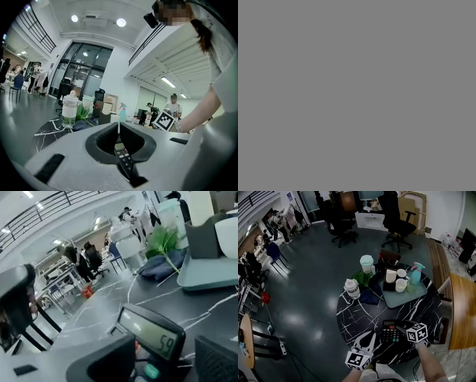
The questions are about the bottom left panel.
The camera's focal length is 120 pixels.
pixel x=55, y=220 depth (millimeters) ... 3887
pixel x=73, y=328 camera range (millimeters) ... 353
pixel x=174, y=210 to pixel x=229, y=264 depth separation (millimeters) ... 165
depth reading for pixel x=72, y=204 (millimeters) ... 3841
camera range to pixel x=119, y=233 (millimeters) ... 369
